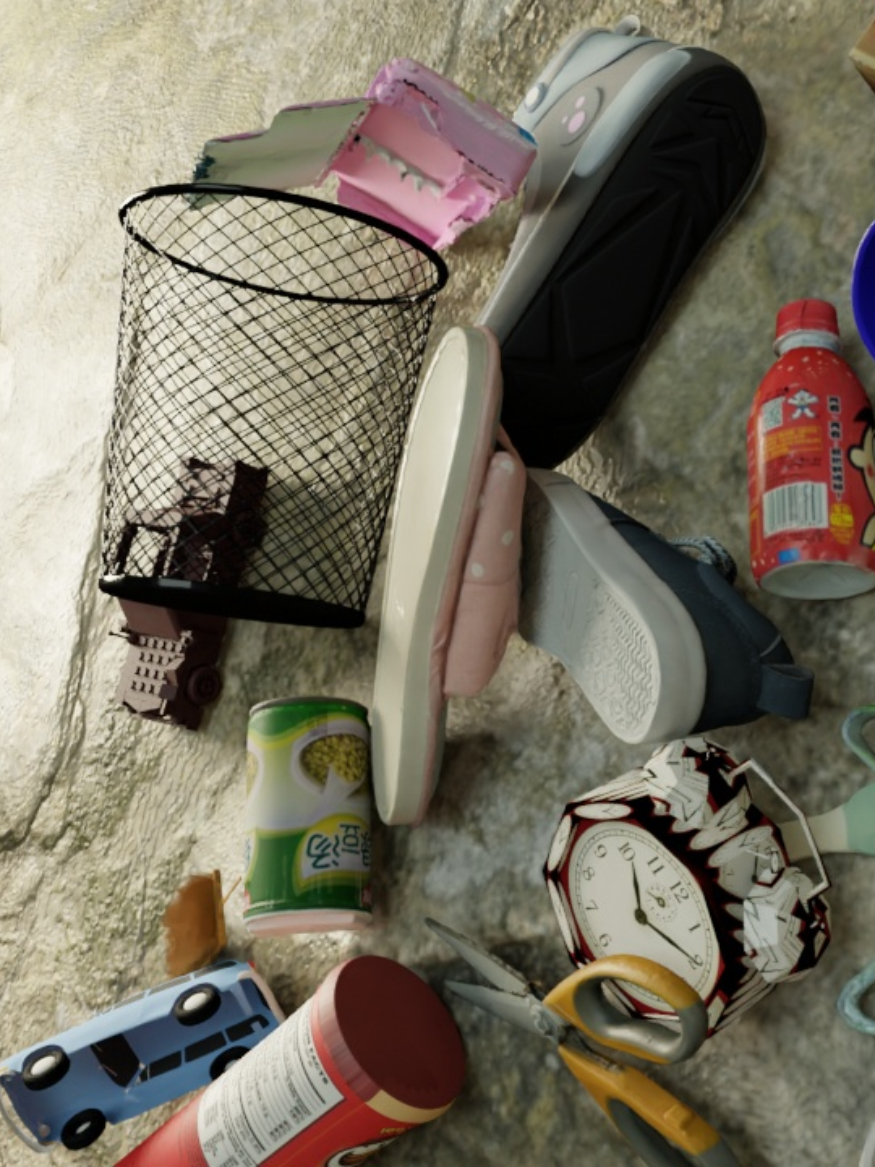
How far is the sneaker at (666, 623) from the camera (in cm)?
71.3
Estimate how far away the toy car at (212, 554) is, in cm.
92.4
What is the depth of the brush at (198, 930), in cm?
82.5
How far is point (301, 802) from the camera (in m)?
0.77
